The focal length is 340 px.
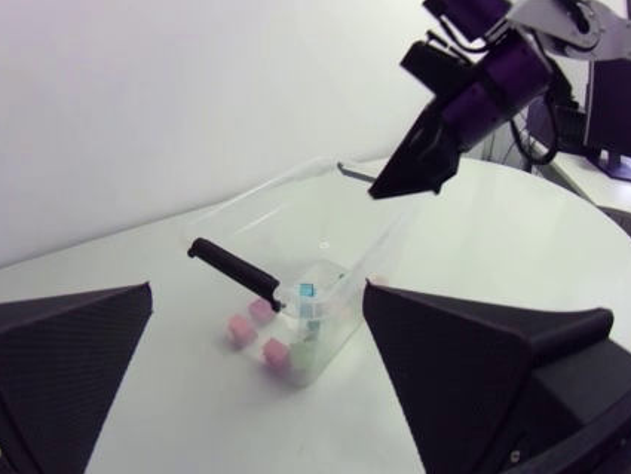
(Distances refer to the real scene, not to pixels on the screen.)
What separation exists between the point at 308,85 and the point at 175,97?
1.073ft

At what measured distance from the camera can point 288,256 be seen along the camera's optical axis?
0.509 meters

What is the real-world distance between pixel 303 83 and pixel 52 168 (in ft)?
1.966

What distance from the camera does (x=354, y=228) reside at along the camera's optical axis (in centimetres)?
54.7

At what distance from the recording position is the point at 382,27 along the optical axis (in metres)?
0.804

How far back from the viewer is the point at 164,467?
274 mm

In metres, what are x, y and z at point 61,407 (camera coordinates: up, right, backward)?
(-0.038, -0.050, -0.049)

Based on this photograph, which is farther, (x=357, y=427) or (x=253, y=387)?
(x=253, y=387)

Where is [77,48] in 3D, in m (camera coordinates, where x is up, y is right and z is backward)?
(0.337, -0.415, -0.420)

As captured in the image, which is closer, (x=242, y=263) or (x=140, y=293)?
(x=140, y=293)

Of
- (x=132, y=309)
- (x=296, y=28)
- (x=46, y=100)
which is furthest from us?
(x=296, y=28)

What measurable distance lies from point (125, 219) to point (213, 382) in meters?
0.454

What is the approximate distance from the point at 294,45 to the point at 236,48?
0.484 feet

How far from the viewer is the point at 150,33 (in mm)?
492

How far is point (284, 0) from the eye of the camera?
2.010ft

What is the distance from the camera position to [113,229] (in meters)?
0.643

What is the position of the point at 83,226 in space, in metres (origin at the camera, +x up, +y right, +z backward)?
(0.013, -0.490, -0.596)

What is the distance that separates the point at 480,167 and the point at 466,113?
794mm

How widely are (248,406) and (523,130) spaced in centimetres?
160.0

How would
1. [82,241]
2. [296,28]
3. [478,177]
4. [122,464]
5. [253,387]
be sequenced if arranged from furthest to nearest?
1. [478,177]
2. [296,28]
3. [82,241]
4. [253,387]
5. [122,464]

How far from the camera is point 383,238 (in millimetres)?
338

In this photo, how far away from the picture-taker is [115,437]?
0.945 feet
